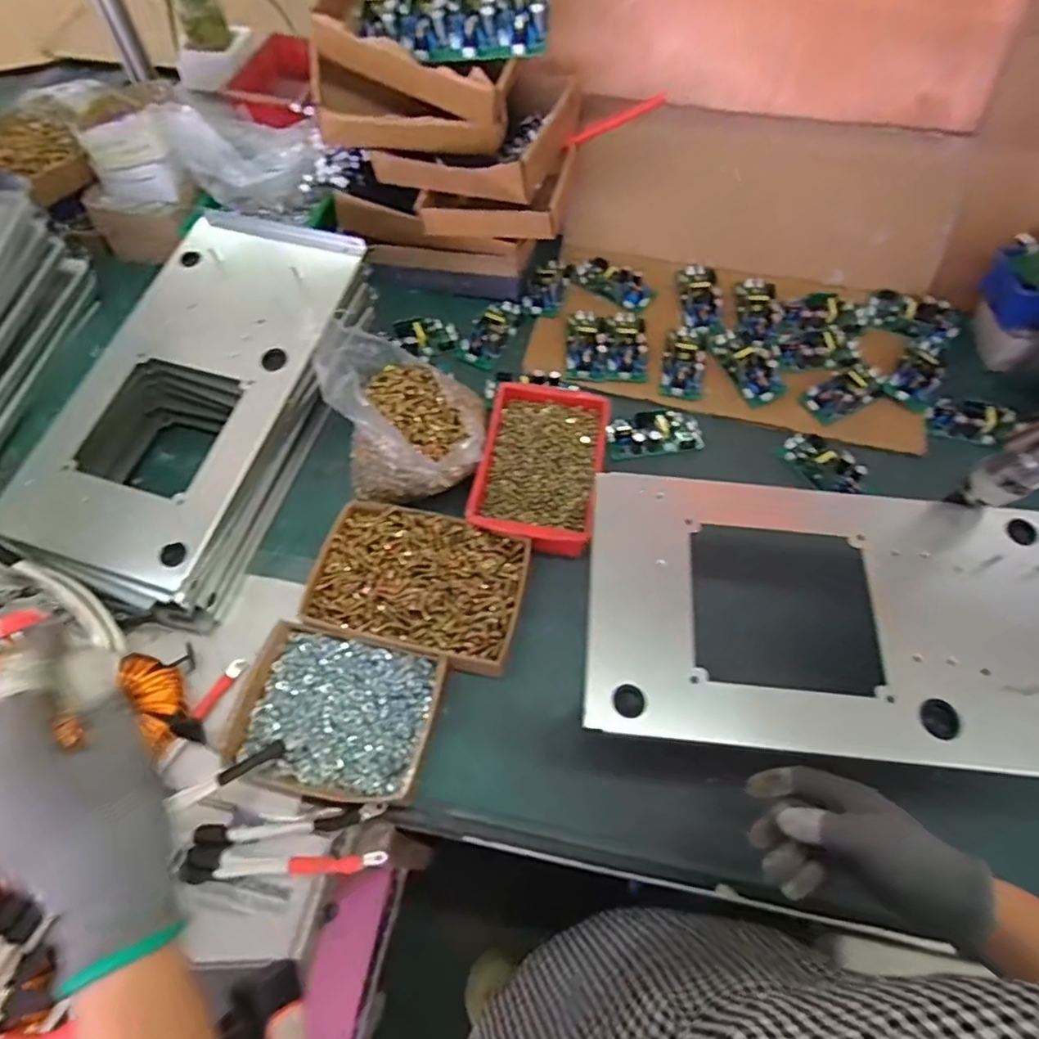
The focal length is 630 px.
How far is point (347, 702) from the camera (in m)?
0.578
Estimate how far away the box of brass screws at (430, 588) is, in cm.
64.7
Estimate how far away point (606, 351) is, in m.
0.824
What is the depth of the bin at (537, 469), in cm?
71.4
